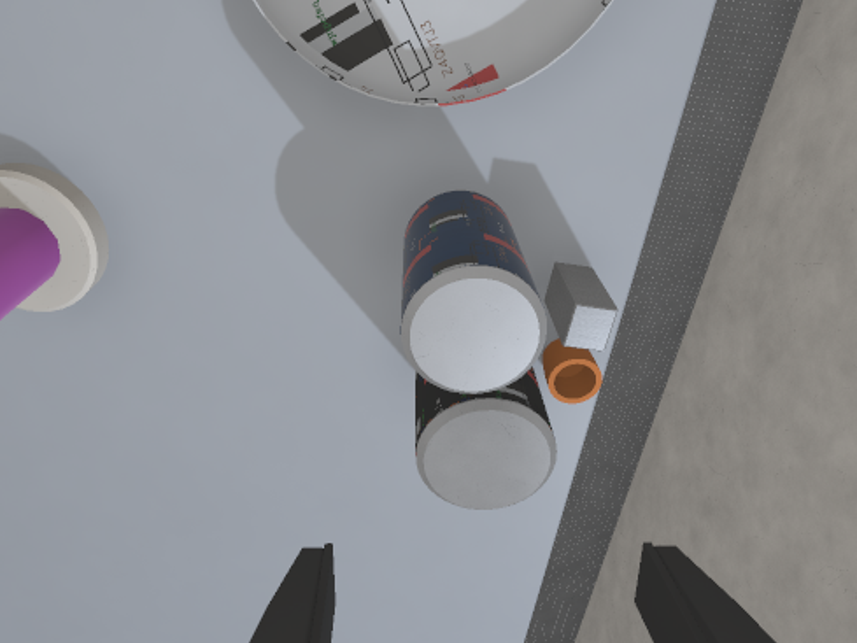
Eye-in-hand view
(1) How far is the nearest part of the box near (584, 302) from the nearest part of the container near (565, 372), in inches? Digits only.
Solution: 0.9
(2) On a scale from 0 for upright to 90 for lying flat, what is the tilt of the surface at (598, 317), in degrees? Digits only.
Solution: 89
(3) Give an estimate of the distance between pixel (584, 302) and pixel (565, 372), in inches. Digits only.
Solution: 3.6
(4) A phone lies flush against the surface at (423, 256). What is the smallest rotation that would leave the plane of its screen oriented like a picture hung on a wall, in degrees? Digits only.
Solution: 0
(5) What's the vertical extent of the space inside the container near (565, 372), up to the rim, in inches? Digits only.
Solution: 1.0
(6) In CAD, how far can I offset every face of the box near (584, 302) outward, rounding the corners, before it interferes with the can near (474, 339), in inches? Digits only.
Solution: 1.1
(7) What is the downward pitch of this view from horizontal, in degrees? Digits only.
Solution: 63
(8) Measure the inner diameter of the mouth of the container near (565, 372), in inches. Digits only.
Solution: 1.0
